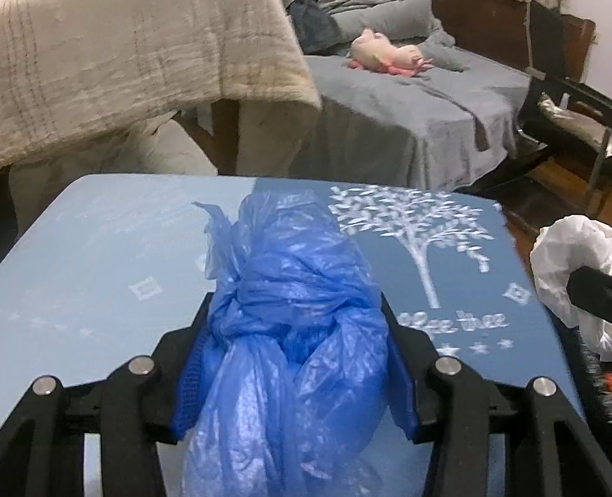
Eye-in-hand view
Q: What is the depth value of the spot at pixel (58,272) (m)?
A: The spot at pixel (58,272) sits about 0.273 metres away.
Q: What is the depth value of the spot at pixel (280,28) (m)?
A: The spot at pixel (280,28) sits about 0.509 metres away.
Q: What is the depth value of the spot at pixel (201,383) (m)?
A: The spot at pixel (201,383) sits about 0.084 metres away.
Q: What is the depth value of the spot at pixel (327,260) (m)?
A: The spot at pixel (327,260) sits about 0.100 metres away.
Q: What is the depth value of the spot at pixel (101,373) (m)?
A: The spot at pixel (101,373) sits about 0.207 metres away.
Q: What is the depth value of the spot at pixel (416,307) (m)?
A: The spot at pixel (416,307) sits about 0.276 metres away.
